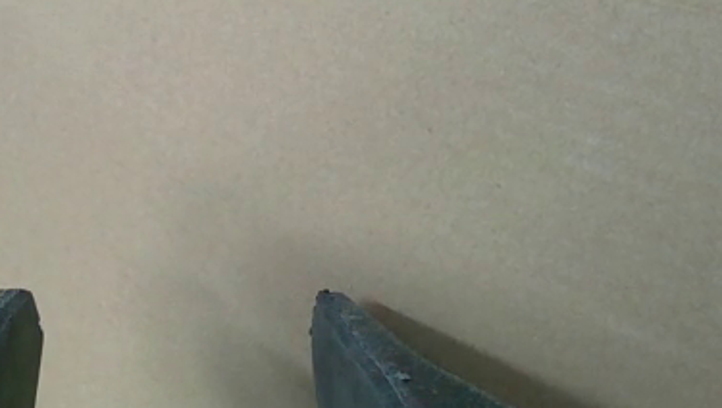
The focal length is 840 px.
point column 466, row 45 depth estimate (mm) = 146
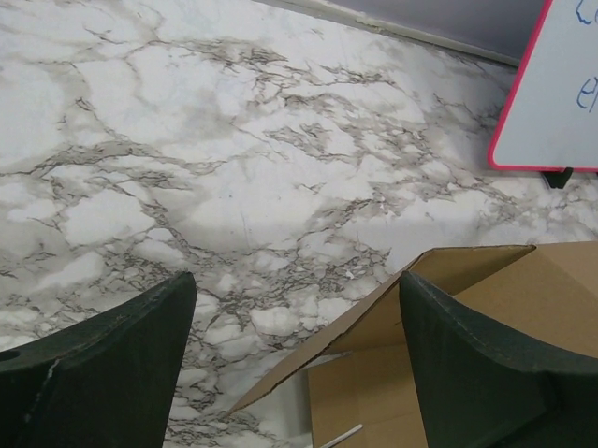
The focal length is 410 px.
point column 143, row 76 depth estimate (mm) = 349
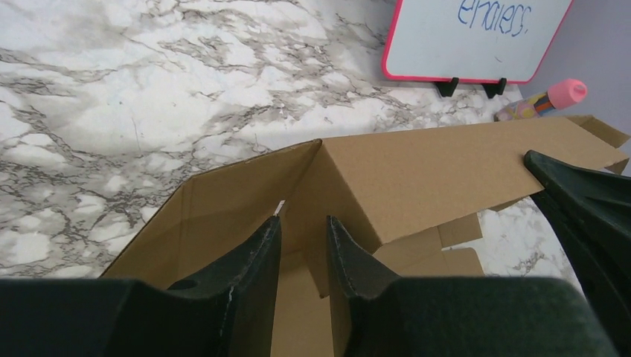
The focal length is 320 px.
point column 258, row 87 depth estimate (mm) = 356
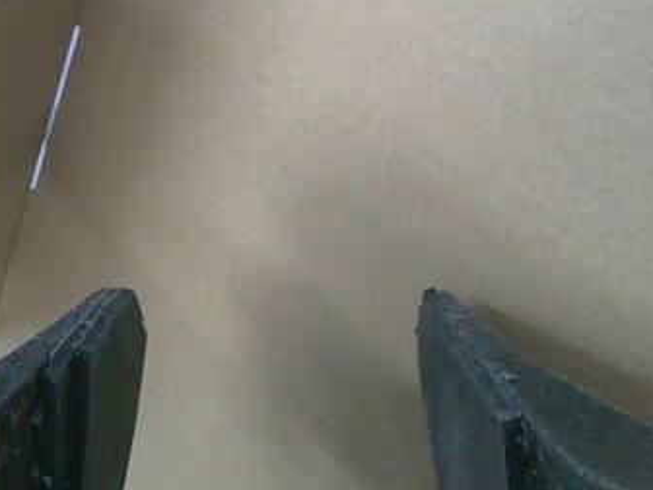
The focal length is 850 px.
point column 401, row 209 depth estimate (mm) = 167
